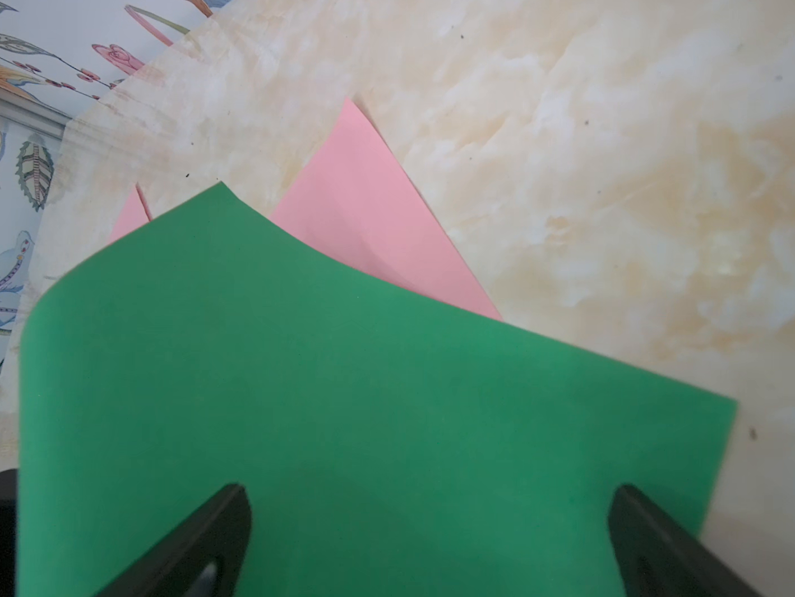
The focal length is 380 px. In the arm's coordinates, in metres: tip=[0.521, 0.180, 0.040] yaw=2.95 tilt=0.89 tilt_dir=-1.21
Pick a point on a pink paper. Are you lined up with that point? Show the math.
Pink paper: at (354, 209)
Spot straight below the gripper: (464, 499)
Gap right in the image ~ -0.059 m
Gap up in the image ~ 0.105 m
Image right, in the arm's axes = (cos(yaw), sin(yaw)) = (cos(2.95), sin(2.95)) = (-0.982, 0.190)
Image up, in the arm's axes = (-sin(yaw), cos(yaw)) = (-0.190, -0.982)
Move = gap right * image right + gap up * image up = -0.059 * (-0.982, 0.190) + 0.105 * (-0.190, -0.982) = (0.038, -0.114) m
New position = tip + move = (0.521, 0.180) + (0.038, -0.114) = (0.559, 0.066) m
Distance to move = sqrt(0.038**2 + (-0.114)**2) = 0.120 m
Lined up (within 0.02 m)? 0.120 >= 0.02, so no
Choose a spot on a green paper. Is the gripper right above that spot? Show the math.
Green paper: at (488, 431)
Spot straight below the gripper: (464, 499)
Gap right in the image ~ 0.007 m
Gap up in the image ~ 0.018 m
Image right, in the arm's axes = (cos(yaw), sin(yaw)) = (cos(2.95), sin(2.95)) = (-0.982, 0.190)
Image up, in the arm's axes = (-sin(yaw), cos(yaw)) = (-0.190, -0.982)
Move = gap right * image right + gap up * image up = 0.007 * (-0.982, 0.190) + 0.018 * (-0.190, -0.982) = (-0.010, -0.016) m
New position = tip + move = (0.521, 0.180) + (-0.010, -0.016) = (0.511, 0.164) m
Distance to move = sqrt((-0.010)**2 + (-0.016)**2) = 0.019 m
Lined up (within 0.02 m)? 0.019 < 0.02, so yes
